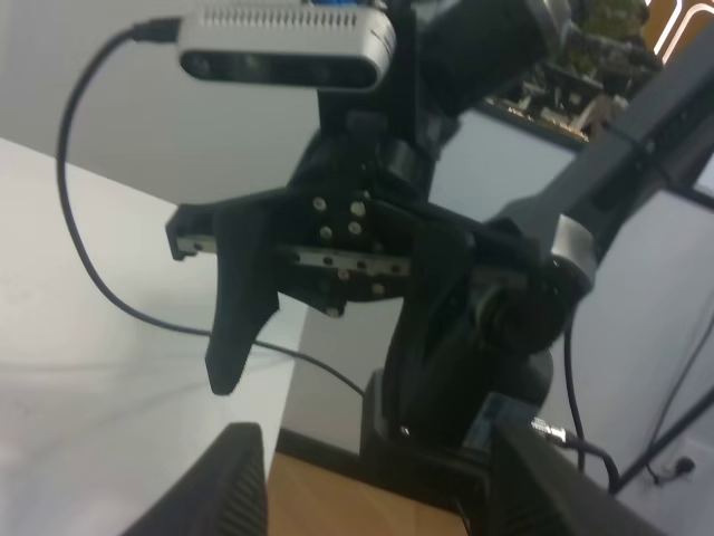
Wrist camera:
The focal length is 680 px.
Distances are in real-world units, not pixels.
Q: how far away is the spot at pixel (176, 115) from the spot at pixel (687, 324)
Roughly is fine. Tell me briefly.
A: Around 1.0 m.
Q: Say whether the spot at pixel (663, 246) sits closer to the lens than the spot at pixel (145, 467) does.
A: no
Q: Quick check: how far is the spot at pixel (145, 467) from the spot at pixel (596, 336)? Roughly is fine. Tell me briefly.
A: Estimated: 1.1 m.
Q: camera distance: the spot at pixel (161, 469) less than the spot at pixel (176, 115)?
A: yes
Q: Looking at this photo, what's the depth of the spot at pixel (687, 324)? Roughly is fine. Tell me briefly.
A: Close to 1.3 m.
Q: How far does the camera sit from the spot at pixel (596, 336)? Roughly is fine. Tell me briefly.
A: Looks like 1.3 m.
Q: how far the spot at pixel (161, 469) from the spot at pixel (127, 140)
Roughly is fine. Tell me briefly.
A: About 1.0 m apart.
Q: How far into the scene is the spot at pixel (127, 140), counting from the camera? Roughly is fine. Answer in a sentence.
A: That's 1.2 m.
